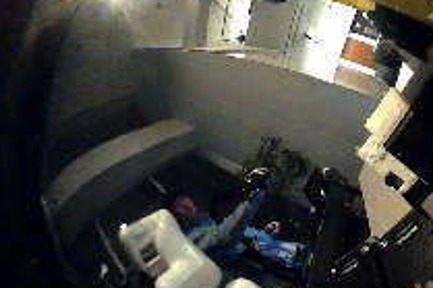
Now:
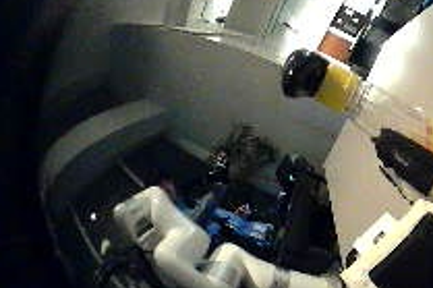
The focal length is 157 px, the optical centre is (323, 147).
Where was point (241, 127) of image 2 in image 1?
[270, 140]
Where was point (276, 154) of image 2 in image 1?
[307, 166]
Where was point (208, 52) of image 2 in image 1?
[230, 69]
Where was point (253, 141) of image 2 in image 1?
[284, 154]
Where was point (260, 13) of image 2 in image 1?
[278, 28]
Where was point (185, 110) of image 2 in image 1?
[215, 128]
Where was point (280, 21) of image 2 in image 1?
[300, 33]
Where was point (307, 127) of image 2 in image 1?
[338, 136]
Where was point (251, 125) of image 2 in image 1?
[281, 138]
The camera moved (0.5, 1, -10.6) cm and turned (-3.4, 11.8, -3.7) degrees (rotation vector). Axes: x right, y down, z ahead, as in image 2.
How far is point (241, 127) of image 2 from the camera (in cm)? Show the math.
In image 1: (270, 140)
Lens distortion: too large to triangulate
Depth ≈ 198.5 cm
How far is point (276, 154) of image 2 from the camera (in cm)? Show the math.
In image 1: (307, 166)
Lens distortion: small
With the camera's turn undone = (307, 166) rotated by (3.4, -11.8, 3.7) degrees = (272, 155)
Shift in x = 272 − 276 = -4 px, too small to triangulate
Depth ≈ 222.9 cm
